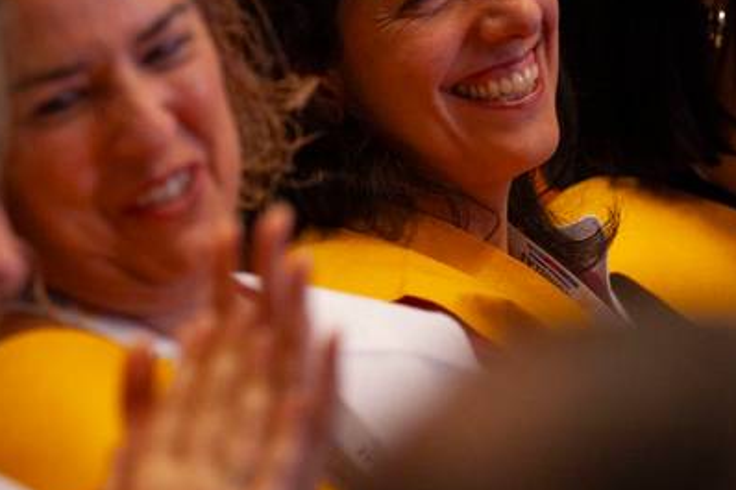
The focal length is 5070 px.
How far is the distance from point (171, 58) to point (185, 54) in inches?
0.6

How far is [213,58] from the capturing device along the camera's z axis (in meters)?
3.67

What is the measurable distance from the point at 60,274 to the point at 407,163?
708 mm

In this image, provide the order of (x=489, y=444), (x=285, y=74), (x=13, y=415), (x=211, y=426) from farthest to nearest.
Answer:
(x=285, y=74) → (x=13, y=415) → (x=211, y=426) → (x=489, y=444)

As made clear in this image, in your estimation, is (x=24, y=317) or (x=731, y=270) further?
(x=731, y=270)

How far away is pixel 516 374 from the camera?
74.4 inches

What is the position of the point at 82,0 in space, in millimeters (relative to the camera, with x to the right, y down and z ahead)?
(-197, -169, 3507)

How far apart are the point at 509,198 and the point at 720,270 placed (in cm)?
21

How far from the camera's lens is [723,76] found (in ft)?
15.9

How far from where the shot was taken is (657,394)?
1.82 meters

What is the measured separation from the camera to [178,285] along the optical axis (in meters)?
3.68

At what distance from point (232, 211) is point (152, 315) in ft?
0.32

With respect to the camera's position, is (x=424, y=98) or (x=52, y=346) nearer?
(x=52, y=346)

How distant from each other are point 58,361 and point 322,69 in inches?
34.0

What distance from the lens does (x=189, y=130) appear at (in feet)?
11.8

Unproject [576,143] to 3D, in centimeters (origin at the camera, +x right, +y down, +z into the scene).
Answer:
(20, -10, 486)

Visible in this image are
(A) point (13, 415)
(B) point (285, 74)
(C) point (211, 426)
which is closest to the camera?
(C) point (211, 426)

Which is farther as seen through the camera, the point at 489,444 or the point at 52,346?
the point at 52,346

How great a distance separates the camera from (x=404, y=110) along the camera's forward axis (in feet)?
13.8

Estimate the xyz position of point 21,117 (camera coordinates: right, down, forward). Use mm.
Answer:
(-240, -88, 3509)

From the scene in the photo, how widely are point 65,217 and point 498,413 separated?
5.67 ft

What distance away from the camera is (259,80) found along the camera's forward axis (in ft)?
13.1

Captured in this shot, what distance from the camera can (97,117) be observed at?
353 cm
